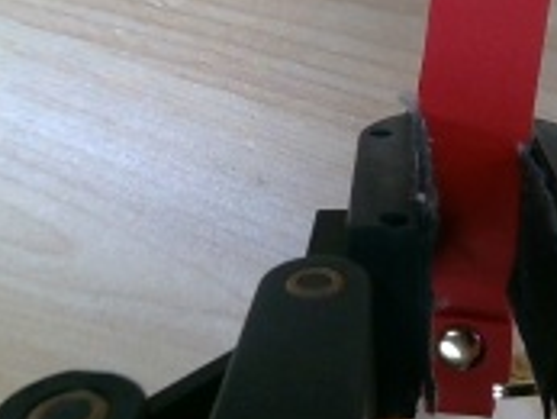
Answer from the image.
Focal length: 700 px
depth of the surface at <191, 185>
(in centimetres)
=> 17.3
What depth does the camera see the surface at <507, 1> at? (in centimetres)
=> 8.5
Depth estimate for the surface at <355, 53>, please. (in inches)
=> 6.2
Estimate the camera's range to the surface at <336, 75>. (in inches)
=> 6.3
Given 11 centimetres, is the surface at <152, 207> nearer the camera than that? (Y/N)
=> N
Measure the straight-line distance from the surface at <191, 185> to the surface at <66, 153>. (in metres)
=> 0.030
